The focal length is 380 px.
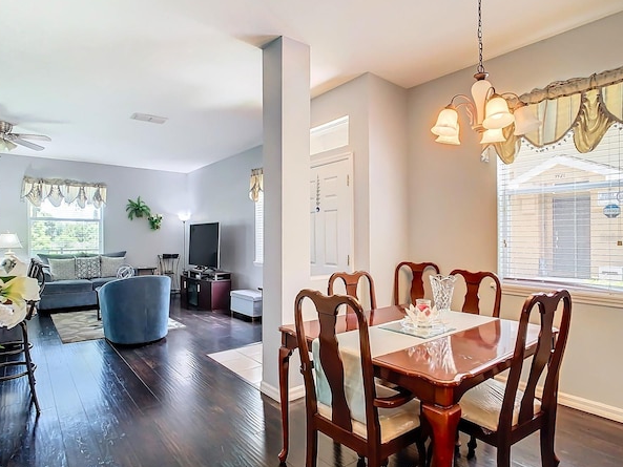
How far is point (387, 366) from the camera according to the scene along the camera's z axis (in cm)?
154

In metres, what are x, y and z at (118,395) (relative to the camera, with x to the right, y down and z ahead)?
(-1.55, 1.30, 2.98)

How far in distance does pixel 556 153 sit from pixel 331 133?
216cm

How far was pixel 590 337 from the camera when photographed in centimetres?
274

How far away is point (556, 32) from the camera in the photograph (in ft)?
9.48

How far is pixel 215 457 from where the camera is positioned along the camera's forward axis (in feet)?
7.03

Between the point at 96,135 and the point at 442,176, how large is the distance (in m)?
4.93

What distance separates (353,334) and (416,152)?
8.04 ft

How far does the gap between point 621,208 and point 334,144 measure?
2.60 metres

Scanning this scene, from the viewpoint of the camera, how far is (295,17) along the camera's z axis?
271 cm

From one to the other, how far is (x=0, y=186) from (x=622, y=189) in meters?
8.54

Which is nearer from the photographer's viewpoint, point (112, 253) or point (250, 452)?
point (250, 452)

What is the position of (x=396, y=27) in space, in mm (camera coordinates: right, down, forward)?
(634, -1539, 2845)

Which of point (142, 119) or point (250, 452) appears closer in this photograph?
point (250, 452)

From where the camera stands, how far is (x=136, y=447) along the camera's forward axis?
224 cm

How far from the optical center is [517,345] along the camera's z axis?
152 cm

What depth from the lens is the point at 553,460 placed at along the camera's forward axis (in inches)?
70.7

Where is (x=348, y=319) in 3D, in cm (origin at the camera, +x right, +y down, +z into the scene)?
(23, 54, 237)

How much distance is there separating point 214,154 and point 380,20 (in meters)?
4.69

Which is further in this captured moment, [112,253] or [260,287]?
[112,253]

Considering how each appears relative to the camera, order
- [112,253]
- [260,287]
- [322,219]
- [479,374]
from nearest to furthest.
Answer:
1. [479,374]
2. [322,219]
3. [260,287]
4. [112,253]

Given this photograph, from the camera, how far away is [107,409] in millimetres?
2715

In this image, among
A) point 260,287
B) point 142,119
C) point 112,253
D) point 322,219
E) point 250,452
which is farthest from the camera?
point 112,253
